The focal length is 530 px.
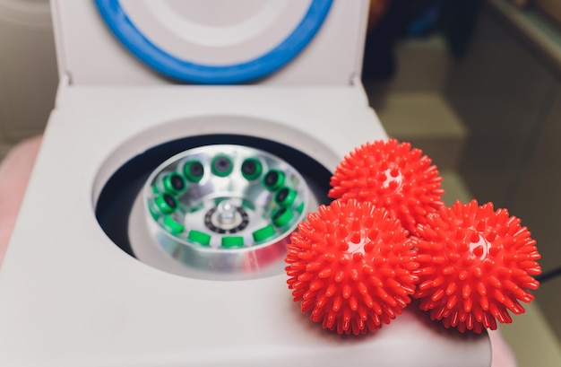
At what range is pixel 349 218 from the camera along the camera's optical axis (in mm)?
337

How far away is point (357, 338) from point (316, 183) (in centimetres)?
25

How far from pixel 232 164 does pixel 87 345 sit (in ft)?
0.99

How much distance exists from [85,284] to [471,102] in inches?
35.5

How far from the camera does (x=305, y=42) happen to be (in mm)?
619

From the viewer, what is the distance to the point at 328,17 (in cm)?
62

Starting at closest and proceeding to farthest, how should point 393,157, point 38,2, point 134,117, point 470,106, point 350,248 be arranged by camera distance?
point 350,248 → point 393,157 → point 134,117 → point 38,2 → point 470,106

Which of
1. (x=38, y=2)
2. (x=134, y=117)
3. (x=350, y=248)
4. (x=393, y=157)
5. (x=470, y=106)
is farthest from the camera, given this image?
(x=470, y=106)

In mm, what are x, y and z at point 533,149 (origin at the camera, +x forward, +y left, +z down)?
(884, -419, -56)

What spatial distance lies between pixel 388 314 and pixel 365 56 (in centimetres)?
82

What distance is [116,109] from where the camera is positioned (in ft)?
1.85

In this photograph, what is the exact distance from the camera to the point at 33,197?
43 centimetres

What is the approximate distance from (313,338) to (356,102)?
32cm

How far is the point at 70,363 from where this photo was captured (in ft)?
1.05

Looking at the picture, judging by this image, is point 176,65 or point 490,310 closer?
point 490,310

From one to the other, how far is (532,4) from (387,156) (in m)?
0.67

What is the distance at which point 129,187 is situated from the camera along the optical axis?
557mm

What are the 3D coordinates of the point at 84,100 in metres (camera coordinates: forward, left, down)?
(0.57, 0.21, -0.09)

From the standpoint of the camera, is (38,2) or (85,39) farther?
(38,2)

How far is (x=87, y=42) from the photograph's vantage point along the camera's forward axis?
0.60 metres

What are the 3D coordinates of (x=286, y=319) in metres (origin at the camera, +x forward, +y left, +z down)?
(0.35, 0.00, 0.09)

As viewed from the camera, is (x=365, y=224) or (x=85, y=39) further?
(x=85, y=39)

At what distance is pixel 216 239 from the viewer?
520 millimetres
